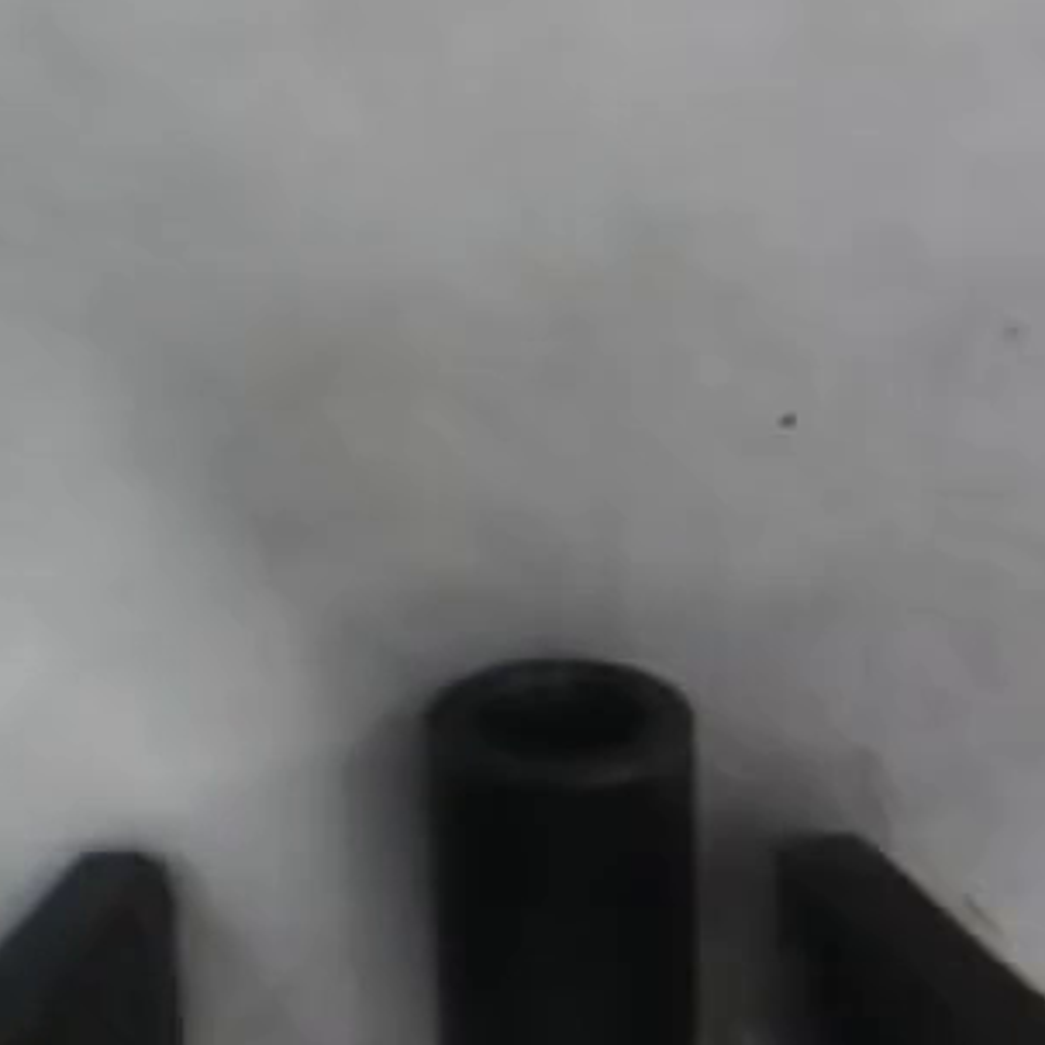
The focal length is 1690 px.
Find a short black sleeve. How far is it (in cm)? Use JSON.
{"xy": [567, 932], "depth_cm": 11.1}
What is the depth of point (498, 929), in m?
0.112
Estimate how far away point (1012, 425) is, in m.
0.126
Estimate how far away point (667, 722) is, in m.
0.115
